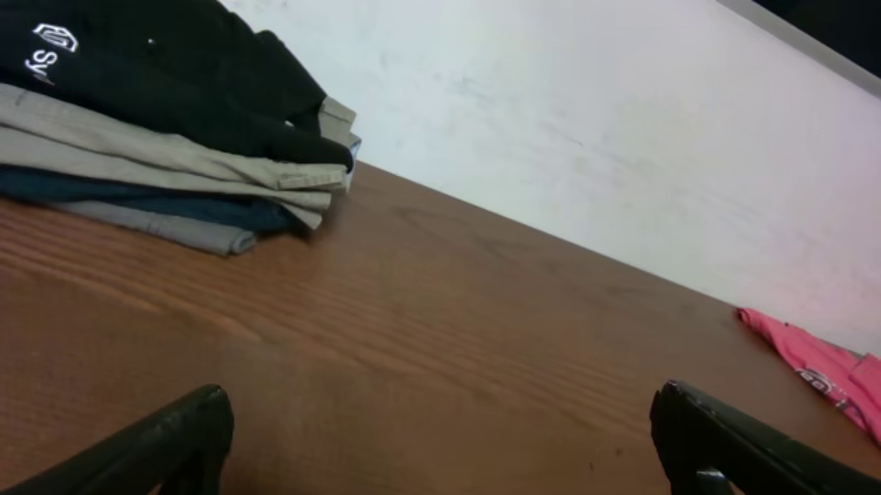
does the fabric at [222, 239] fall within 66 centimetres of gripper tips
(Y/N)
Y
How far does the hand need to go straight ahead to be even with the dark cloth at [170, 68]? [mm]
I'd say 285 millimetres.
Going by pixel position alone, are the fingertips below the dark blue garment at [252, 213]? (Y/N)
Y.
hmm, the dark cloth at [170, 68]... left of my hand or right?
Left for the dark cloth at [170, 68].
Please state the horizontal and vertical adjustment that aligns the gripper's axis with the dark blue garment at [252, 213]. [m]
It's 0.15 metres to the left and 0.06 metres down.
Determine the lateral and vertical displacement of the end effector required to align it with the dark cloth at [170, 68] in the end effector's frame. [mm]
In gripper coordinates, pointing the fingers straight at the dark cloth at [170, 68] calls for a shift of 205 millimetres to the left and 48 millimetres up.
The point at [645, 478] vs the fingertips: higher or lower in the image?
In the image, the point at [645, 478] appears lower than the fingertips.
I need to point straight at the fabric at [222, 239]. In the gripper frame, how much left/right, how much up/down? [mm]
The alignment correction needed for the fabric at [222, 239] in the gripper's frame is 168 millimetres to the left and 71 millimetres down.
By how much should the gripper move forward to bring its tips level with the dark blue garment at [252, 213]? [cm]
Roughly 25 centimetres ahead of the tips.
